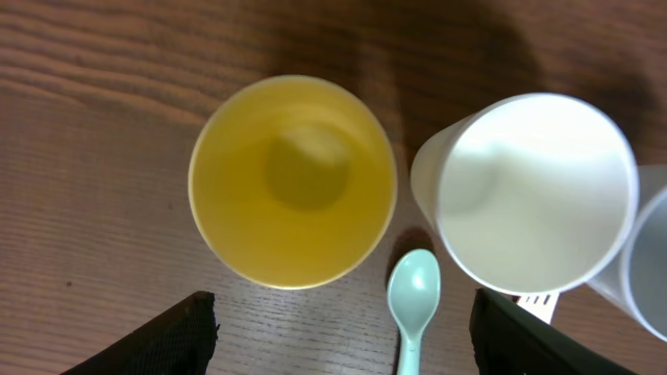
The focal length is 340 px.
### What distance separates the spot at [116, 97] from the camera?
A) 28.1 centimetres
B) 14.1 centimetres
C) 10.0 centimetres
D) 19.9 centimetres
D) 19.9 centimetres

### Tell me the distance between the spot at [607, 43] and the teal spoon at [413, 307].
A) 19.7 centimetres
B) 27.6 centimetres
A) 19.7 centimetres

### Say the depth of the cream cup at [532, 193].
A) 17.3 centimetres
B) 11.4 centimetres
A) 17.3 centimetres

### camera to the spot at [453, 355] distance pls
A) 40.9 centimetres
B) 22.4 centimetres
B) 22.4 centimetres

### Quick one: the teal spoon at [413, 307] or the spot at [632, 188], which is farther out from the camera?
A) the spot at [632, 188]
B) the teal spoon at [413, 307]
B) the teal spoon at [413, 307]

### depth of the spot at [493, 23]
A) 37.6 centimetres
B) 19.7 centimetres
B) 19.7 centimetres

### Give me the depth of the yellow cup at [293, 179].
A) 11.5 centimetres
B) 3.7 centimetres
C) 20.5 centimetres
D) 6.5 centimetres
C) 20.5 centimetres

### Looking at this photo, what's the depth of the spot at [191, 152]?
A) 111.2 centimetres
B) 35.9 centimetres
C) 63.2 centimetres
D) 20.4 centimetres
D) 20.4 centimetres

